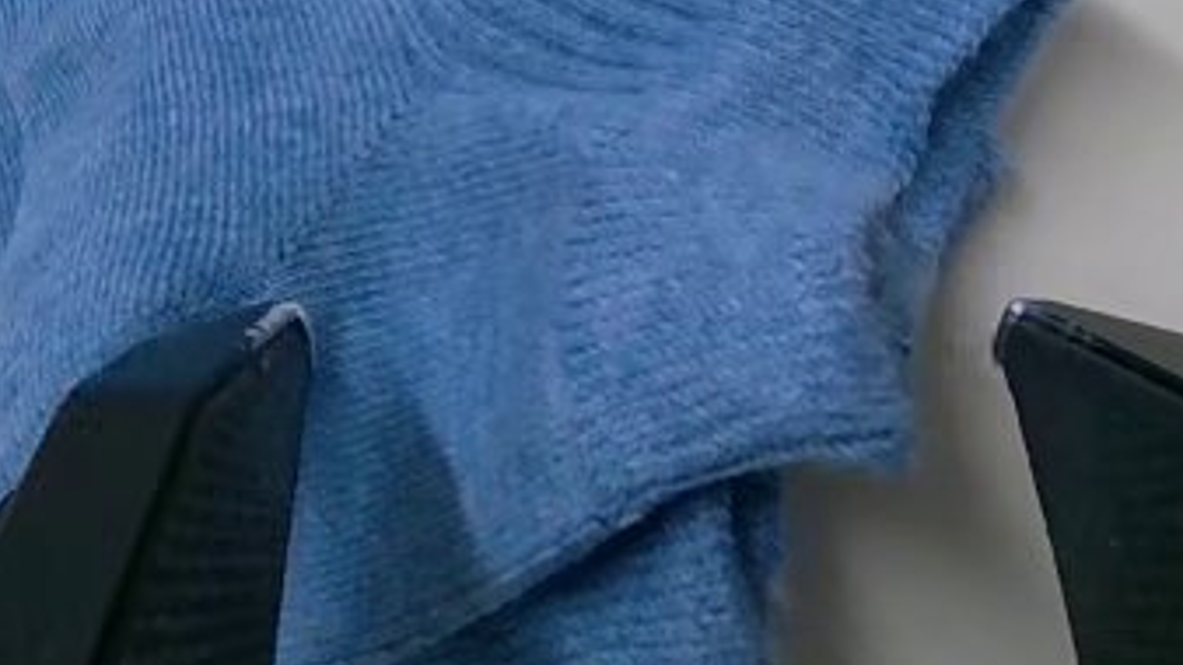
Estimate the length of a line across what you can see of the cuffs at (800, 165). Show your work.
True span ≈ 2.8 cm
Opposite edges: (639, 105), (960, 226)
Span in the image = √((960 − 639)² + (226 − 105)²) = 343 px
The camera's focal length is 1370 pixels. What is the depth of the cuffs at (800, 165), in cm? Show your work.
Depth = focal length × true span / span in the image = 1370 × 2.8 / 343 = 11.2 cm
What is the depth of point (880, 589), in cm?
9.9
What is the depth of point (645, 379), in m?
0.096
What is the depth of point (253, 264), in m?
0.117
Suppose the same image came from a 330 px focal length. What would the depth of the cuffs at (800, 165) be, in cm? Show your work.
Depth = focal length × true span / span in the image = 330 × 2.8 / 343 = 2.7 cm
